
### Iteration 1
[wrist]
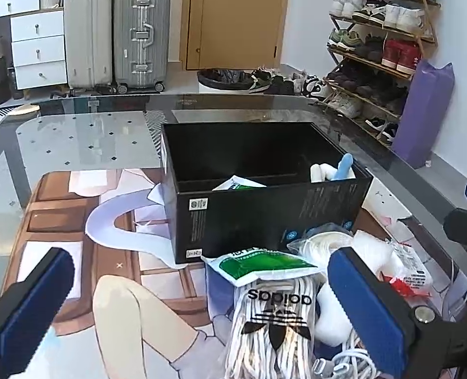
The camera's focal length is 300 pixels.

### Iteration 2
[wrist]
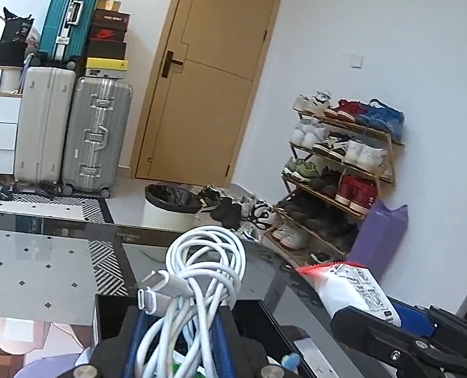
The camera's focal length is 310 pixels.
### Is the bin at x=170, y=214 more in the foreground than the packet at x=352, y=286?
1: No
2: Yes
1

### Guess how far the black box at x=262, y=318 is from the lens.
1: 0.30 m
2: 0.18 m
1

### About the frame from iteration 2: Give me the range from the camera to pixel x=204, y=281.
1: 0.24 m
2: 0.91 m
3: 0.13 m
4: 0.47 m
3

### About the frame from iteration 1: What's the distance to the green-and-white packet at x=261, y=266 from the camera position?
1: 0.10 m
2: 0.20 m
2

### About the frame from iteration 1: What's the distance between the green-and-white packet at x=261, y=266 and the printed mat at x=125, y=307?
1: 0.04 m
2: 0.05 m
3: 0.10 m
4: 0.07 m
3

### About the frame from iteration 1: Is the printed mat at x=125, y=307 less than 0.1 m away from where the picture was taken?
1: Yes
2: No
2

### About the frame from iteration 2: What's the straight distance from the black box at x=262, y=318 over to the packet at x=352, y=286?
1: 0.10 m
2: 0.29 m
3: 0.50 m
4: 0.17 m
4

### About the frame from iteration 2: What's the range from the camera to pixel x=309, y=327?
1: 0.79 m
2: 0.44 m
2

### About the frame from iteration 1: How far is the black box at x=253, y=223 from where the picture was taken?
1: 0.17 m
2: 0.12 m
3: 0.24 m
3

